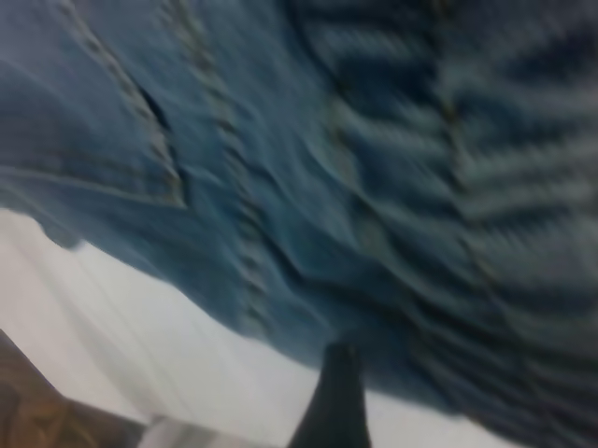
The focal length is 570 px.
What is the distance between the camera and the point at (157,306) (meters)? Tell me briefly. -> The distance from the camera to the point at (157,306) is 0.346 m.
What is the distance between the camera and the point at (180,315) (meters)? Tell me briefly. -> The distance from the camera to the point at (180,315) is 0.329 m.
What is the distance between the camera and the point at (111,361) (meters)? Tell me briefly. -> The distance from the camera to the point at (111,361) is 0.511 m.
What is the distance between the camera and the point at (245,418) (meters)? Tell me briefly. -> The distance from the camera to the point at (245,418) is 0.375 m.
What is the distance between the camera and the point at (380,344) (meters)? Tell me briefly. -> The distance from the camera to the point at (380,344) is 0.207 m.
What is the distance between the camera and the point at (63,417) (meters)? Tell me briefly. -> The distance from the camera to the point at (63,417) is 1.809 m.
